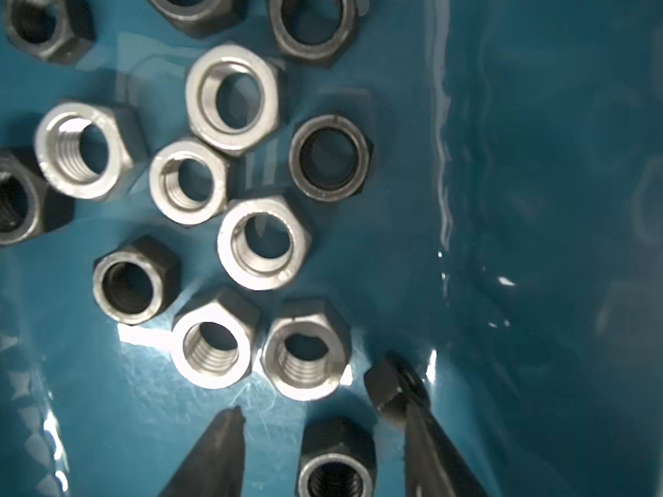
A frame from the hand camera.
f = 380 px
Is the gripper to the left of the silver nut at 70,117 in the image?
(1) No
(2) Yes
(1)
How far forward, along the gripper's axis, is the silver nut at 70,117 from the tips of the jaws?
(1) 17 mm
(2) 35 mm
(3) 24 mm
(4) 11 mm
(2)
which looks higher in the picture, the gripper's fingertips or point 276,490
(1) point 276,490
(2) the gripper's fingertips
(2)
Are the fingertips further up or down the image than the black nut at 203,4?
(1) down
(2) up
(1)
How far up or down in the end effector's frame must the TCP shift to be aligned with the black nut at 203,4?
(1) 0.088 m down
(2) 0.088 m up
(2)
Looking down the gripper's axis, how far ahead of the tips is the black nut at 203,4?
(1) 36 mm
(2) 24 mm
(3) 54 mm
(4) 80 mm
(1)
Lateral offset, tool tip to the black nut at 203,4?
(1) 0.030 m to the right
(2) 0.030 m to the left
(2)
